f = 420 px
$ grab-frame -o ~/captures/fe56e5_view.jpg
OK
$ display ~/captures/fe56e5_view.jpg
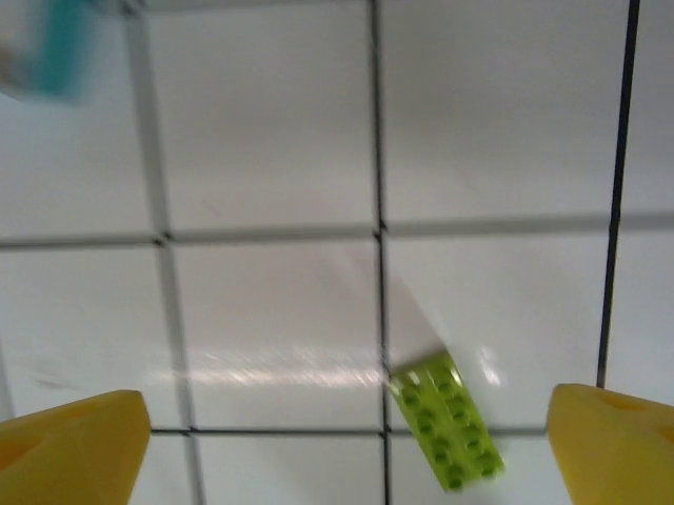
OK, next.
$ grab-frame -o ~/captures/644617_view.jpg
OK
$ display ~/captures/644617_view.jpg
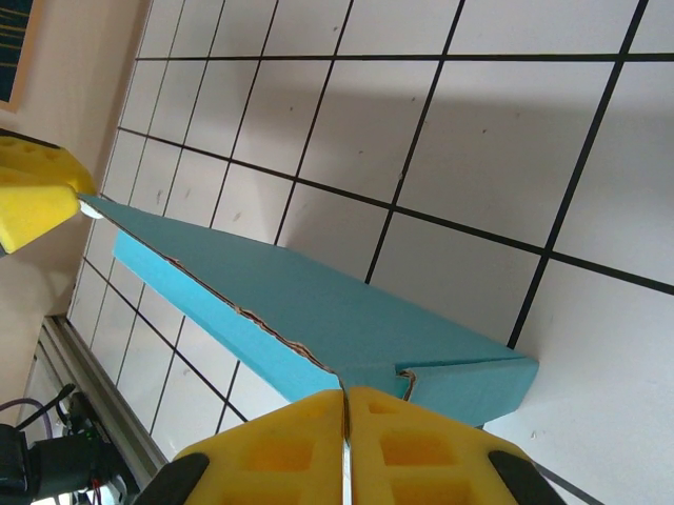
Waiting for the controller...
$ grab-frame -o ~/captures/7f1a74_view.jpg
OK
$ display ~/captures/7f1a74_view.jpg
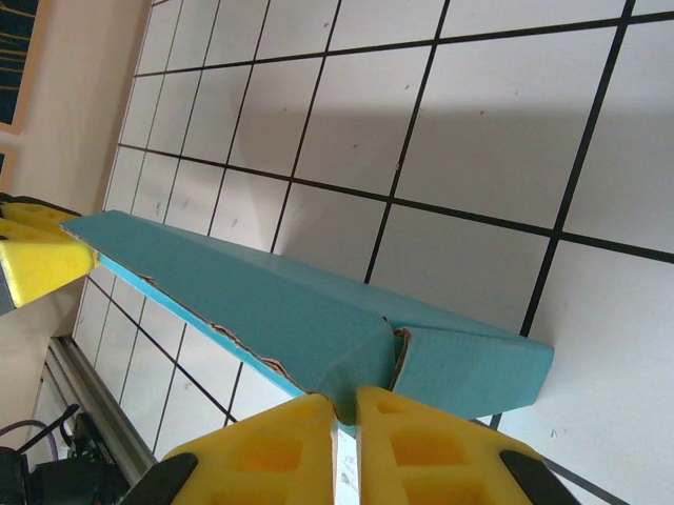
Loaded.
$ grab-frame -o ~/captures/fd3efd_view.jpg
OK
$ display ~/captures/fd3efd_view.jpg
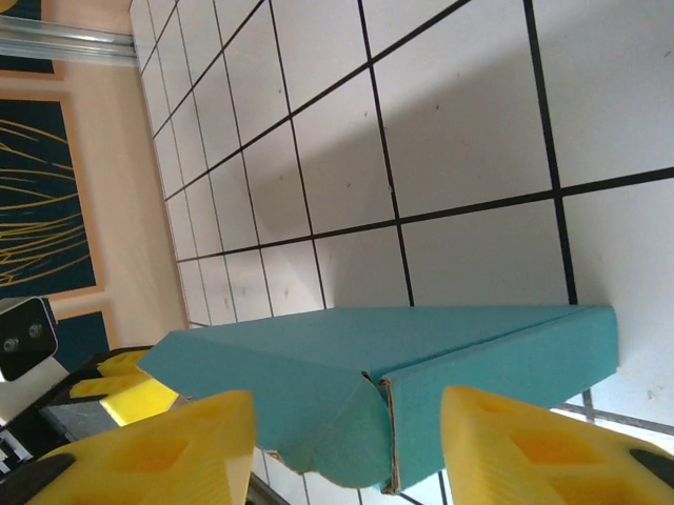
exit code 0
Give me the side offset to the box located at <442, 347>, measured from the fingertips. Right by 1.2in.
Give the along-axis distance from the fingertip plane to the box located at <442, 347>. 1.4in.
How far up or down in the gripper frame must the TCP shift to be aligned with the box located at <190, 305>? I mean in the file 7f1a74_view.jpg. Up by 0.3in.
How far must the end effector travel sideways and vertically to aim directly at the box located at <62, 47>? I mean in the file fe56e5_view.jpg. Left by 4.6in; up by 2.9in.
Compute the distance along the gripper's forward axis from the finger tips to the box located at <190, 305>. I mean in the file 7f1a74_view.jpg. 1.2in.
